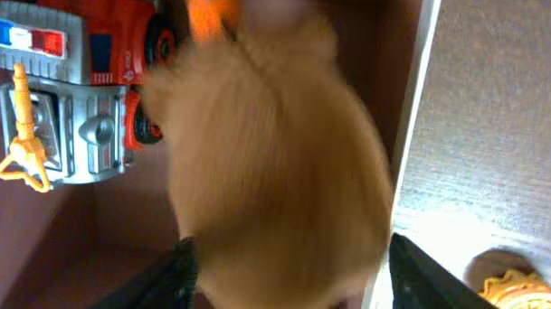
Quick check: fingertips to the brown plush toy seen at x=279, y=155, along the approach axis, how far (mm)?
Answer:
18 millimetres.
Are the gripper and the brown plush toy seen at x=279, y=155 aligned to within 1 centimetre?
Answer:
No
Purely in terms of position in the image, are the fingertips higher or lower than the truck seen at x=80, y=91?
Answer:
In the image, the fingertips appear lower than the truck seen at x=80, y=91.
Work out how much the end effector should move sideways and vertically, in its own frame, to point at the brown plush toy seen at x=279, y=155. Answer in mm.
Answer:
It's 2 millimetres to the left and 26 millimetres up.
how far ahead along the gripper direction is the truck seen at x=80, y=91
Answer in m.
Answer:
0.056 metres from the fingertips.
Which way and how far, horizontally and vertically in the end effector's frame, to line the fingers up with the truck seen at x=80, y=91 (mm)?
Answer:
The in-plane displacement from the gripper axis to the truck seen at x=80, y=91 amounts to 92 millimetres to the left and 39 millimetres up.
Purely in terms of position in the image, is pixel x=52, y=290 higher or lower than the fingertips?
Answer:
Pixel x=52, y=290 is lower in the image.
